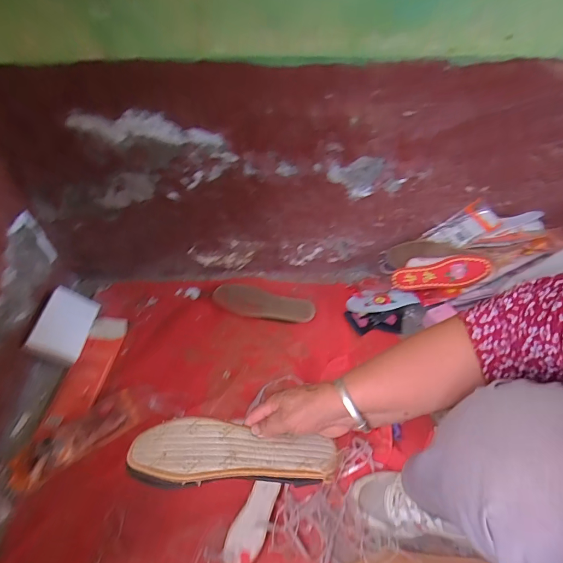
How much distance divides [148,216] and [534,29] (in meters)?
0.83

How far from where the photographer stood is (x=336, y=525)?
1.890 ft

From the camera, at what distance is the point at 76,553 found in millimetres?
535

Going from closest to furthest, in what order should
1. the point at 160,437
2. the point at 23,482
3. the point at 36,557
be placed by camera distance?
1. the point at 160,437
2. the point at 36,557
3. the point at 23,482

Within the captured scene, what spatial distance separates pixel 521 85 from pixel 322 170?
1.250 ft

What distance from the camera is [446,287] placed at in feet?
2.72

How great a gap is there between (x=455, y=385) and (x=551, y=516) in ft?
0.48

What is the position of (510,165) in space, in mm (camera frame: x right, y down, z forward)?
(499, -253, 768)

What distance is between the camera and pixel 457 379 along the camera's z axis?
0.35 metres

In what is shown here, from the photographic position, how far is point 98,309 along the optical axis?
0.86 meters

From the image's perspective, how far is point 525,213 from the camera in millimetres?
849

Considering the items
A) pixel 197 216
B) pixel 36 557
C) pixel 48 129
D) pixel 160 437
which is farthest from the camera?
pixel 197 216

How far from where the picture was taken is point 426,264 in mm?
841

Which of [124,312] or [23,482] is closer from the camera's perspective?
[23,482]

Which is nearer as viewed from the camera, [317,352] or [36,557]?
[36,557]

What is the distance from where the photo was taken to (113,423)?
26.71 inches

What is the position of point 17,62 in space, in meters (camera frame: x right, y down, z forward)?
(-0.436, -0.362, 0.583)

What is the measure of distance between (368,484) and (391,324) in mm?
367

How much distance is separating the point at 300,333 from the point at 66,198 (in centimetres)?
60.4

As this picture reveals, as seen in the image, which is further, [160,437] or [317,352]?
[317,352]

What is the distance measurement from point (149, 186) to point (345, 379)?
2.018 ft

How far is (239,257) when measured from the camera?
92.2 centimetres

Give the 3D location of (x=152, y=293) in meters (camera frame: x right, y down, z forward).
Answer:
(-0.339, 0.033, 0.919)
